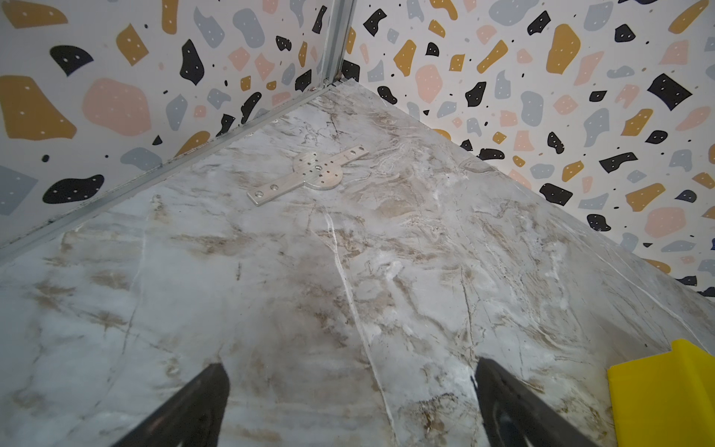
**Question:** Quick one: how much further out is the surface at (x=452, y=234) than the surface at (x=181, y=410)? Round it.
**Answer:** About 11 inches

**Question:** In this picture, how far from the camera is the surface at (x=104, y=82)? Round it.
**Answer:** About 9 inches

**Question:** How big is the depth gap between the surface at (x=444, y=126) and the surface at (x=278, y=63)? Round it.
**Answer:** About 4 inches

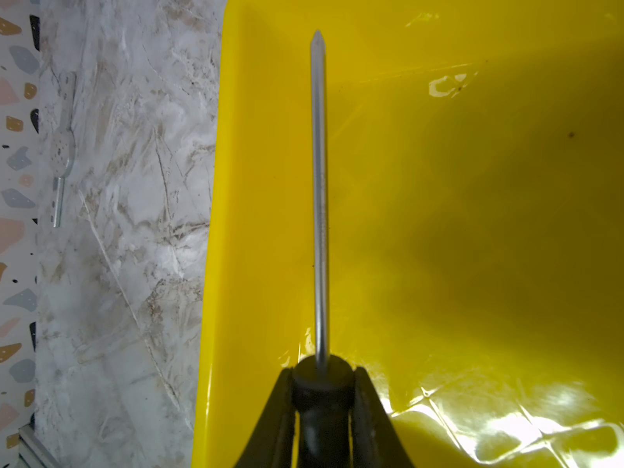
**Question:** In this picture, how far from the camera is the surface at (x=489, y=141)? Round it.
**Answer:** About 5 inches

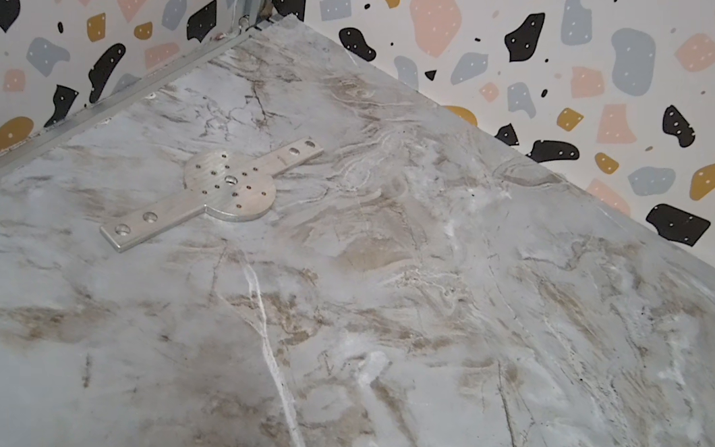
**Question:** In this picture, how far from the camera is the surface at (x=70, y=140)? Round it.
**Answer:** About 12 inches

